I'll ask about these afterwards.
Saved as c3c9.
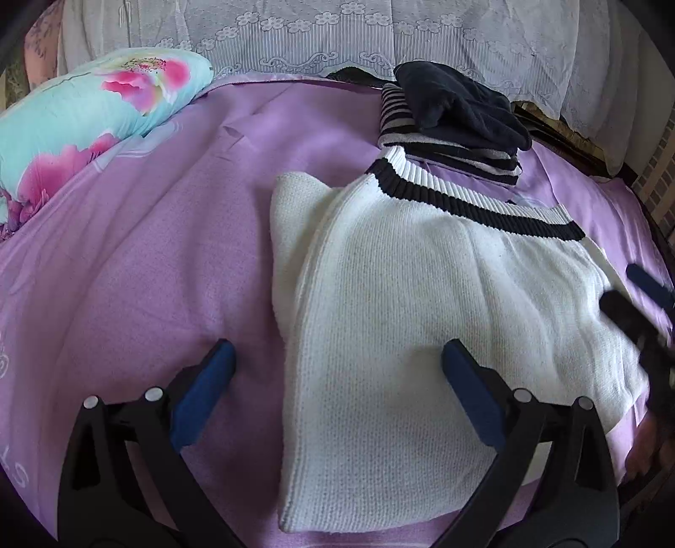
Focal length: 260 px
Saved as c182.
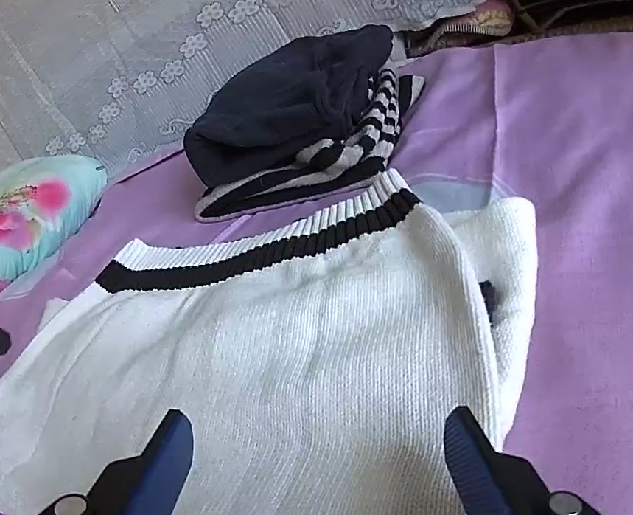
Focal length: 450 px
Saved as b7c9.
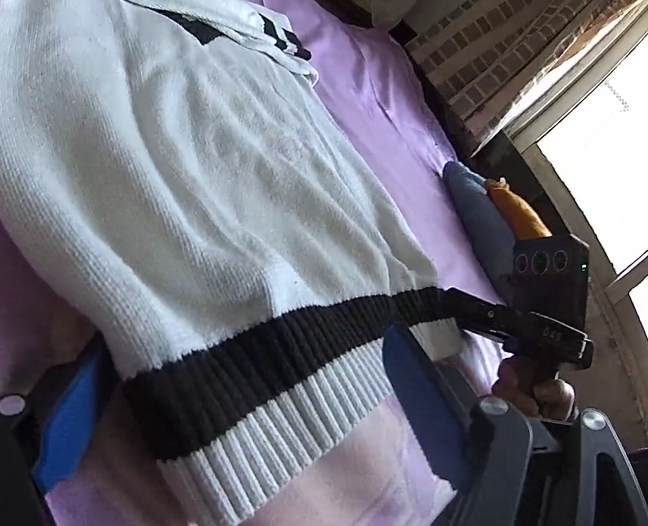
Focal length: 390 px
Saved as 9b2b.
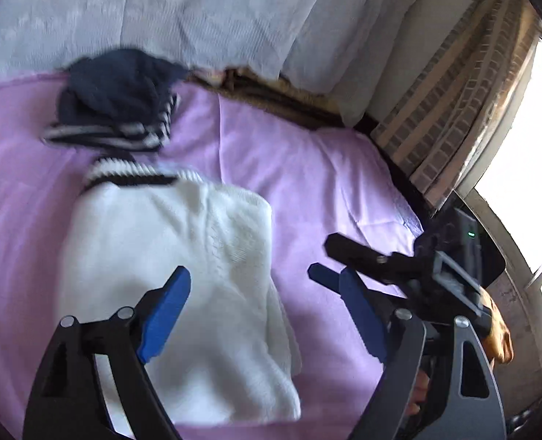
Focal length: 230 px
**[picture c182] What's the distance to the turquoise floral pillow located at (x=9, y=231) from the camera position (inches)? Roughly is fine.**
22 inches

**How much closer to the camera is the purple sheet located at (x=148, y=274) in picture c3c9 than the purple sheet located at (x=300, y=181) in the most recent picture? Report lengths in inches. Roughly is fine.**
12 inches

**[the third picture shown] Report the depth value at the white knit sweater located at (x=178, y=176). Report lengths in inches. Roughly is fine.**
6 inches

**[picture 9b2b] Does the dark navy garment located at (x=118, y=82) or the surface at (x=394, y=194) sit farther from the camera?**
the surface at (x=394, y=194)

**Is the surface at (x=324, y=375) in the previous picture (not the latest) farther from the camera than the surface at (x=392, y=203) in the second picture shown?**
no

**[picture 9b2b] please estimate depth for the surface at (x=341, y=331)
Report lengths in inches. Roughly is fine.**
9 inches

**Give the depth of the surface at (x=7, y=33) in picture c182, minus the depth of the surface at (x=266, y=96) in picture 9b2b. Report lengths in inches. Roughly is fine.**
4 inches

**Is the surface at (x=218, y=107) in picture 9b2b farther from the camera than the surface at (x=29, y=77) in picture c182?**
no

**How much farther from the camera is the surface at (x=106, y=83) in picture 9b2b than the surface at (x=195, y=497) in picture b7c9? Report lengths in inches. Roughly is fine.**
4 inches

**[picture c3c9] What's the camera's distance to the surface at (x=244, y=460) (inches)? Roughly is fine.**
3 inches

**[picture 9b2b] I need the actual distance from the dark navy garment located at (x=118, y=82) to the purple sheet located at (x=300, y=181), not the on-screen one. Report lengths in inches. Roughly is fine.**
14 inches

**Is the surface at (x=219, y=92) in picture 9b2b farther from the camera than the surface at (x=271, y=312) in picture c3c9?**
yes

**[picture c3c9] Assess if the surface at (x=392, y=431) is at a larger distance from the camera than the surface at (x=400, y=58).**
no

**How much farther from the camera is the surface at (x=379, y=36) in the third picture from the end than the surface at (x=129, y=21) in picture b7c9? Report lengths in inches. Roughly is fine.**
9 inches

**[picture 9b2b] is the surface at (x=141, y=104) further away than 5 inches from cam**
yes

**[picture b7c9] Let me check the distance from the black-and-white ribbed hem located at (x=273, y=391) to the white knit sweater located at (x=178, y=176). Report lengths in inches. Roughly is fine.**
4 inches

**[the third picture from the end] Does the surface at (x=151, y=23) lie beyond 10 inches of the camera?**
yes

